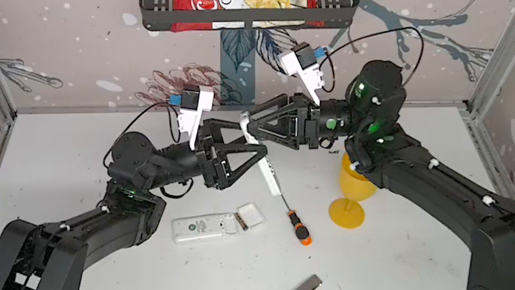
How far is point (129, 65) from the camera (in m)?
1.189
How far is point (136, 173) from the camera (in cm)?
66.9
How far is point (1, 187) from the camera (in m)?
1.094
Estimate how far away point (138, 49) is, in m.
1.157
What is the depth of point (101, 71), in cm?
119.9
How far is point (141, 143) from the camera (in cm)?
68.2
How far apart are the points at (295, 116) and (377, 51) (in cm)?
57.4
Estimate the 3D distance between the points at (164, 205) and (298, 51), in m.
0.307
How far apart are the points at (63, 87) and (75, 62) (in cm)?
8.9
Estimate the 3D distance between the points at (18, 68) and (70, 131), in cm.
19.5
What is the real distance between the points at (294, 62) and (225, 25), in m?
0.249
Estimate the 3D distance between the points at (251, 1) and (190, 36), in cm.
26.3
